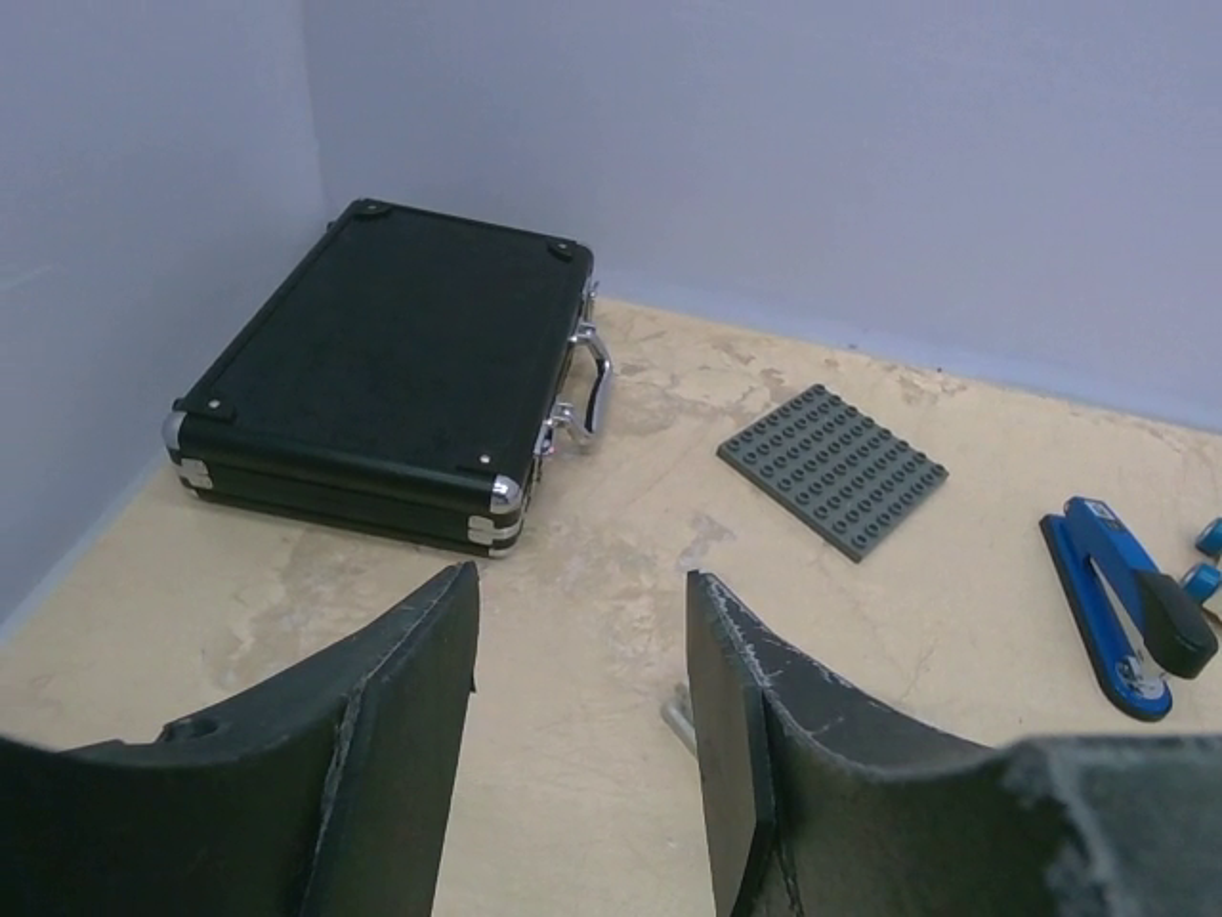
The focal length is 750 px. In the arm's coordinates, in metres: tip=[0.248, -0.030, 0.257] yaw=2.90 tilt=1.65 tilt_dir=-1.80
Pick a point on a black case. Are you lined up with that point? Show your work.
Black case: pixel (384, 400)
Where the gripper would land, going straight down: below the image
Offset right in the image ≈ -0.110 m
Offset up in the image ≈ 0.260 m
Image right, in the arm's axes = (cos(yaw), sin(yaw)) = (cos(2.90), sin(2.90)) = (-0.971, 0.239)
Image up, in the arm's axes = (-sin(yaw), cos(yaw)) = (-0.239, -0.971)
Move = offset right * image right + offset up * image up = -0.110 * (-0.971, 0.239) + 0.260 * (-0.239, -0.971) = (0.045, -0.279) m
New position = tip + move = (0.248, -0.030) + (0.045, -0.279) = (0.293, -0.309) m
Distance to move = sqrt(0.045^2 + (-0.279)^2) = 0.283 m
Lined up (within 0.02 m)? 0.283 >= 0.02, so no
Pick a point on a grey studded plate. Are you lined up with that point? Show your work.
Grey studded plate: pixel (837, 469)
Where the gripper would land, going straight down: below the image
Offset right in the image ≈ 0.200 m
Offset up in the image ≈ 0.299 m
Image right, in the arm's axes = (cos(yaw), sin(yaw)) = (cos(2.90), sin(2.90)) = (-0.971, 0.239)
Image up, in the arm's axes = (-sin(yaw), cos(yaw)) = (-0.239, -0.971)
Move = offset right * image right + offset up * image up = 0.200 * (-0.971, 0.239) + 0.299 * (-0.239, -0.971) = (-0.266, -0.243) m
New position = tip + move = (0.248, -0.030) + (-0.266, -0.243) = (-0.018, -0.273) m
Distance to move = sqrt((-0.266)^2 + (-0.243)^2) = 0.360 m
Lined up (within 0.02 m)? 0.360 >= 0.02, so no
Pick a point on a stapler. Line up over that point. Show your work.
Stapler: pixel (1159, 635)
Where the gripper would land, going straight down: below the image
Offset right in the image ≈ 0.346 m
Offset up in the image ≈ 0.143 m
Image right, in the arm's axes = (cos(yaw), sin(yaw)) = (cos(2.90), sin(2.90)) = (-0.971, 0.239)
Image up, in the arm's axes = (-sin(yaw), cos(yaw)) = (-0.239, -0.971)
Move = offset right * image right + offset up * image up = 0.346 * (-0.971, 0.239) + 0.143 * (-0.239, -0.971) = (-0.370, -0.056) m
New position = tip + move = (0.248, -0.030) + (-0.370, -0.056) = (-0.122, -0.086) m
Distance to move = sqrt((-0.370)^2 + (-0.056)^2) = 0.374 m
Lined up before the move (within 0.02 m)? 0.374 >= 0.02, so no
